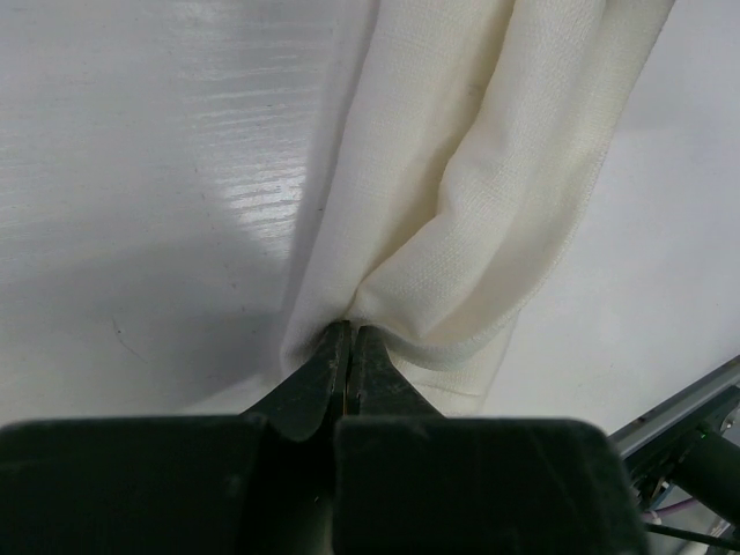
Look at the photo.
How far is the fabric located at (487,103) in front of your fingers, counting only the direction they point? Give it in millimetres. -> Something like 43 mm.
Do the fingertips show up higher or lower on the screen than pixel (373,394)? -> In the photo, the fingertips appear higher than pixel (373,394).
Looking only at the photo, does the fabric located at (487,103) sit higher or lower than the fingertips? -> The fabric located at (487,103) is higher in the photo.
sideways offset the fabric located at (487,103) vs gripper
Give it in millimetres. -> Maybe 40 mm right.
